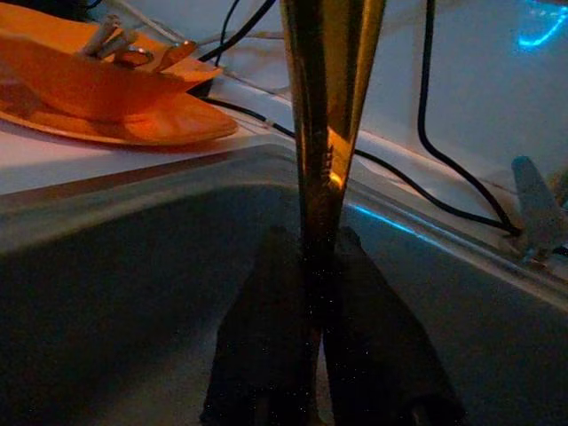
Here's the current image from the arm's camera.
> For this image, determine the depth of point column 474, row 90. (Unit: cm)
33.1
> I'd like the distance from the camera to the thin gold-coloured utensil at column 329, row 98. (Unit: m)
0.061
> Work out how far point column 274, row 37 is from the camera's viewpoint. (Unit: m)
0.412
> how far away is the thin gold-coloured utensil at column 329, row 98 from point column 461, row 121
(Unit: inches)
13.3
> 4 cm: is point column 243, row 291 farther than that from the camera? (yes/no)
Yes
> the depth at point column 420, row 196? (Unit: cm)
36.9
